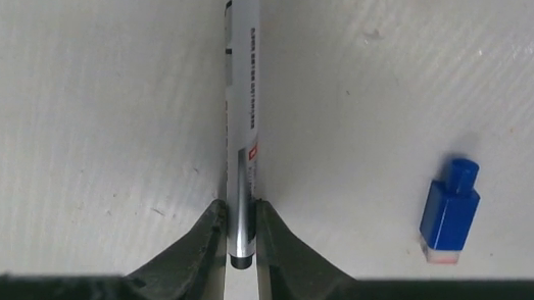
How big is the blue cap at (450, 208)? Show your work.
Physical span ≈ 3.4 cm
Edge pixels: (439, 249), (464, 159)
Span in the image = √((464 - 439)² + (249 - 159)²) = 93 px
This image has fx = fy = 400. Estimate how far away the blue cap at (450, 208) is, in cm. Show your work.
Depth = focal length · physical span / span in the image = 400 · 3.4 / 93 = 14.6 cm
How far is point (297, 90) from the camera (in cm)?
12.9
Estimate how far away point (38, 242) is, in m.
0.168
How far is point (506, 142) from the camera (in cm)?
13.3
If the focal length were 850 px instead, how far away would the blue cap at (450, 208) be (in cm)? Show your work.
Depth = focal length · physical span / span in the image = 850 · 3.4 / 93 = 31.1 cm
